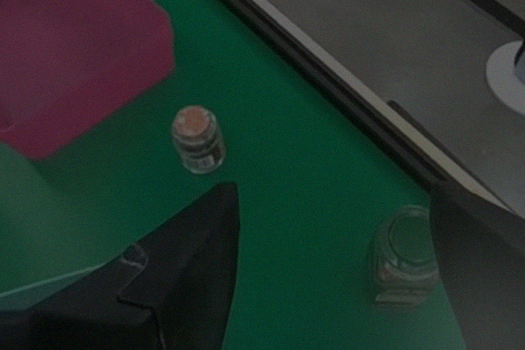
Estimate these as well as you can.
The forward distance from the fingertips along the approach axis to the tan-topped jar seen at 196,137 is 288 mm.
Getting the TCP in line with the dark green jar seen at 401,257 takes 54 mm to the right and 129 mm down.
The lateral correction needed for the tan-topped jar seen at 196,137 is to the left.
